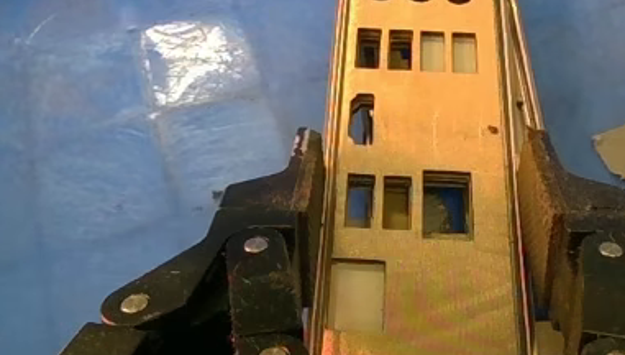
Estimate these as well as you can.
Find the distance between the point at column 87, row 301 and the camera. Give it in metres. about 0.173 metres
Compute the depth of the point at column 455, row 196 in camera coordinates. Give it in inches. about 6.5 inches
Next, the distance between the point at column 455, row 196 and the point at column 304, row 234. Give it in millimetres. about 50 millimetres
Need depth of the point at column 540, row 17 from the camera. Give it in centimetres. about 21.5 centimetres
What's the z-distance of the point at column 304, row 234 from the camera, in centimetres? about 13.1 centimetres
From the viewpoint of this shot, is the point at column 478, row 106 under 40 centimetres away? yep
